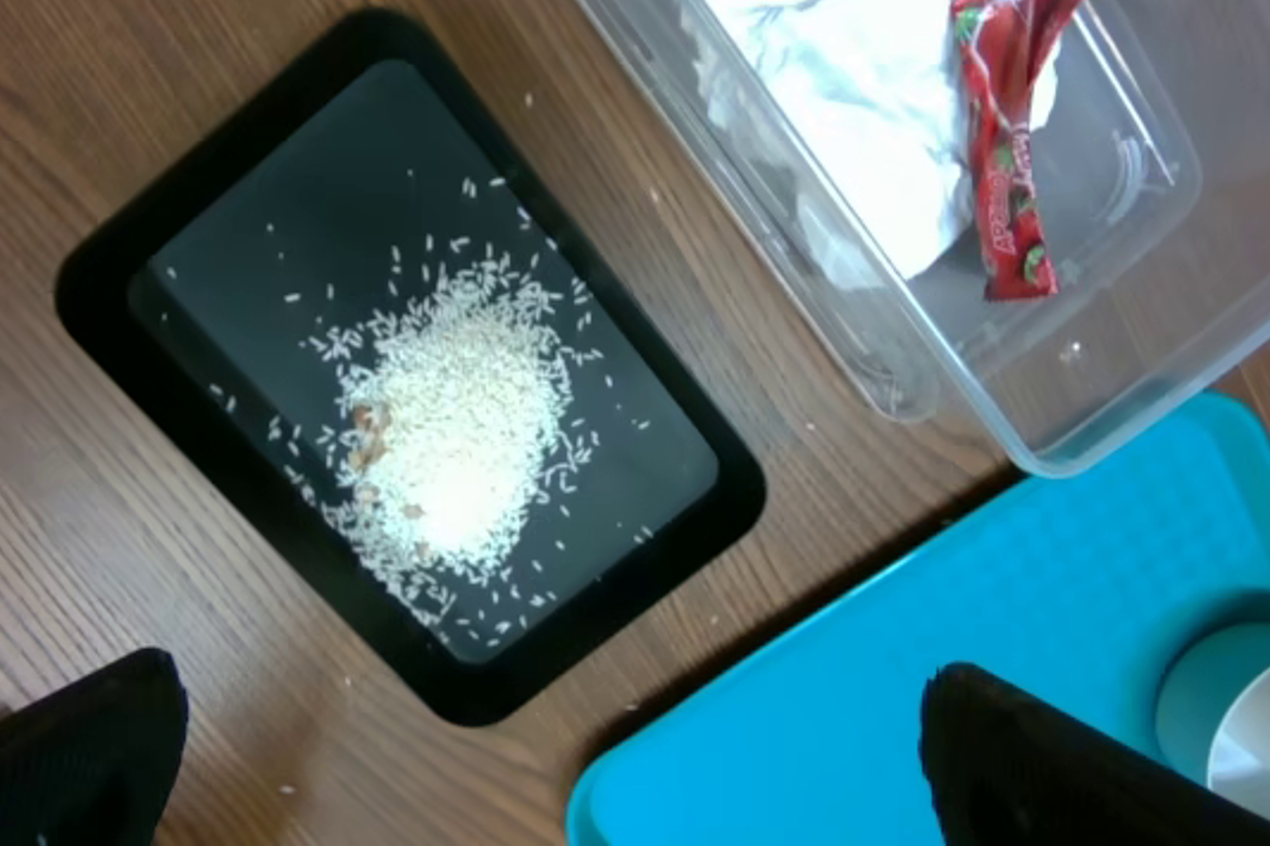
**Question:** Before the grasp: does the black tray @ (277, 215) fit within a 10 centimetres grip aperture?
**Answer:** no

